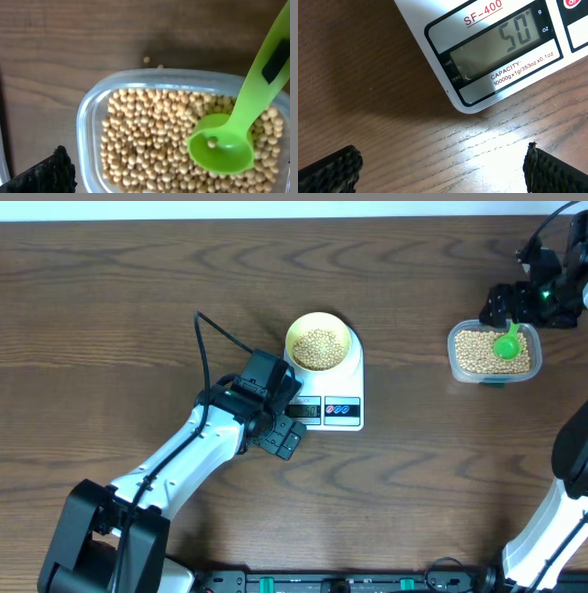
Please say distance from gripper finger tip until the green scoop @ 264,92. A rough figure will do. Use a full sentence. Answer: The gap from the gripper tips to the green scoop @ 264,92 is around 3 inches.
